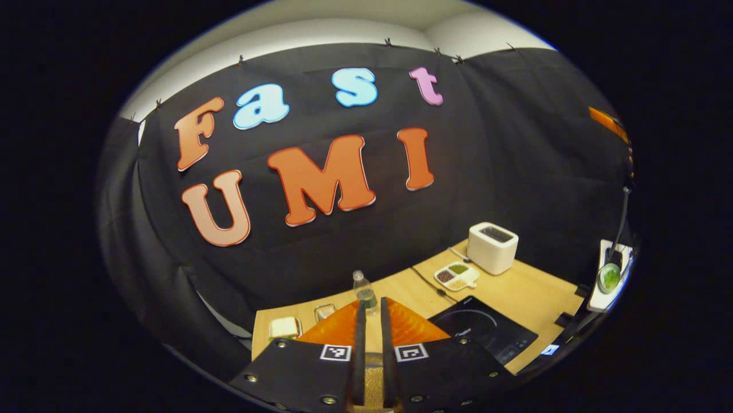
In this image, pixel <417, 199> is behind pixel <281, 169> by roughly 10.8 in.
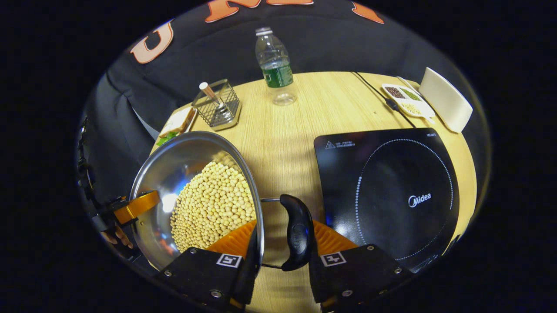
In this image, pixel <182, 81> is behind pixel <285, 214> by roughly 7.3 in.
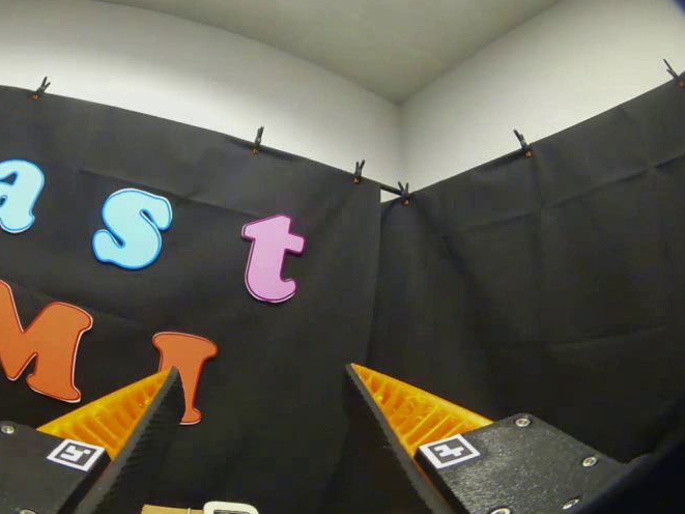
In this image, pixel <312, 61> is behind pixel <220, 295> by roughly 50.9 in.
